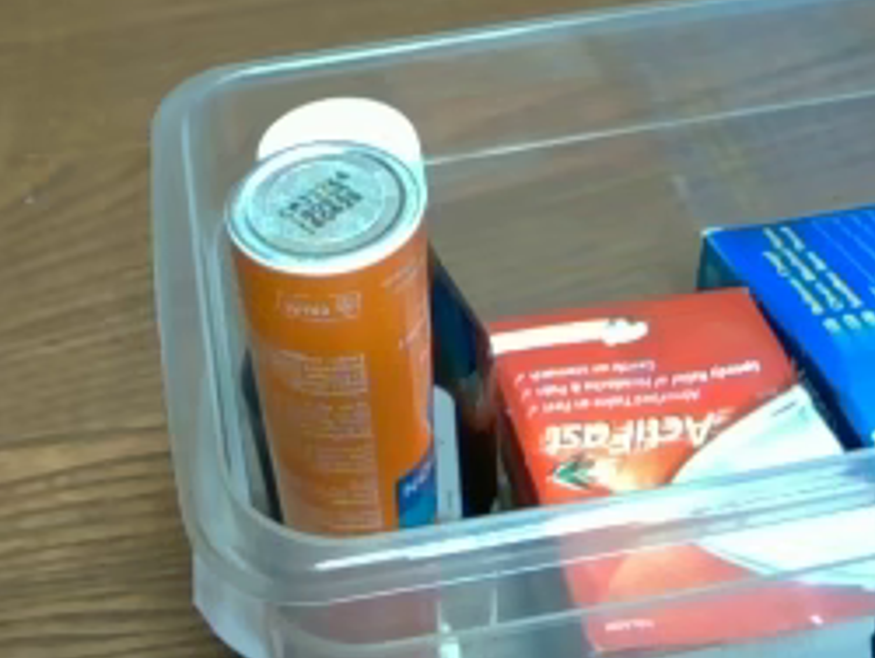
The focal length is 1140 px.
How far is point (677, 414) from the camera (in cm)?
25.9
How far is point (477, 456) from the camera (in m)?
0.259
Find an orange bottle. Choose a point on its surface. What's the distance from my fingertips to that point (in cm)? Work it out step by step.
Where the fingertips would meet: at (323, 574), depth ≈ 9.5 cm
Orange bottle: at (337, 351), depth ≈ 15.5 cm
Forward = object depth − fingertip depth = 15.5 − 9.5 = 6.0 cm
Right of the fingertips ≈ 0.1 cm
Down from the fingertips ≈ -0.9 cm
Distance = √(forward² + right² + down²) = √(6.0² + 0.1² + (-0.9)²) = 6.1 cm
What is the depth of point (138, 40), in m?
0.460
